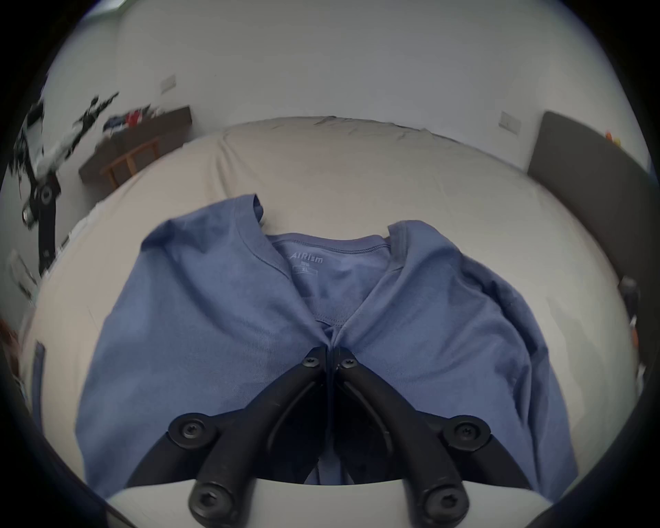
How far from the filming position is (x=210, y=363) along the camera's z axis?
10.2 cm

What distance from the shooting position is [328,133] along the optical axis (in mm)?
535

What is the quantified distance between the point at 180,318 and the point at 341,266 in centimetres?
13.5

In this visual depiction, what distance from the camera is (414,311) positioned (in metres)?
0.126

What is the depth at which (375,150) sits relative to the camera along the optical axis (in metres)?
0.409

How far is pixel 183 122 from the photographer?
0.804m

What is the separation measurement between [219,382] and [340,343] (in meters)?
0.081

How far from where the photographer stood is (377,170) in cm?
30.9

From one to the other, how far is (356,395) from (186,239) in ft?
0.650

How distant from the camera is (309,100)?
797mm

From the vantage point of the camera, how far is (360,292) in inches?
5.46

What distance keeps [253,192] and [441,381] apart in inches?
11.07

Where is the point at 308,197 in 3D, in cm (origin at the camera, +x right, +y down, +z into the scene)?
(-2.7, -8.3, 23.0)

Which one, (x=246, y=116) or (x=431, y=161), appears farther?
(x=246, y=116)

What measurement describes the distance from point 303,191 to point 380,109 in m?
0.949

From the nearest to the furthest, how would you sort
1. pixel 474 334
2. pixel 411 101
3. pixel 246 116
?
pixel 474 334 < pixel 411 101 < pixel 246 116

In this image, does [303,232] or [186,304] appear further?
[303,232]

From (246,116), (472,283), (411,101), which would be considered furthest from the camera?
(246,116)

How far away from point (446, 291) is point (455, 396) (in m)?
0.080

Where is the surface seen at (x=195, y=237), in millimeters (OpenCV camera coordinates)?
(-132, -27, 161)

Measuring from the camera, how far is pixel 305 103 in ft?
2.663

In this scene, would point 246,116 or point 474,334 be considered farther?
point 246,116

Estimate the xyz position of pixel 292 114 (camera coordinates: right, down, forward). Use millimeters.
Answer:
(-212, -831, 863)
